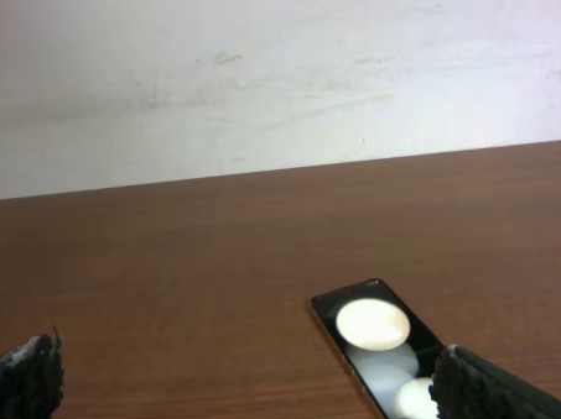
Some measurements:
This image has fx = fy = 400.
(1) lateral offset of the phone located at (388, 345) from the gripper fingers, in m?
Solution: 0.103 meters to the right
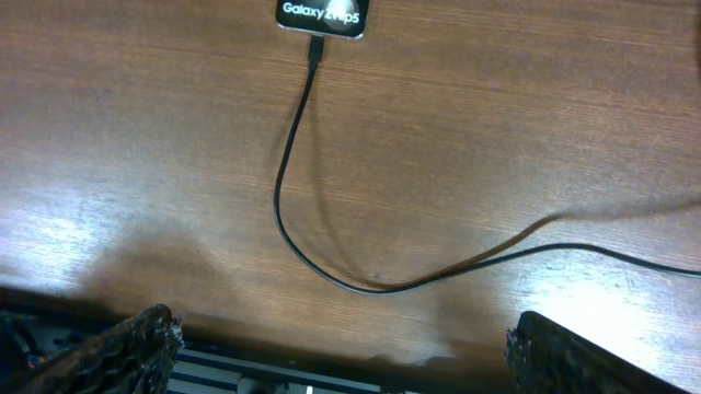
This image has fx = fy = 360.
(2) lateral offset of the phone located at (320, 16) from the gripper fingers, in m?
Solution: 0.022 meters to the left
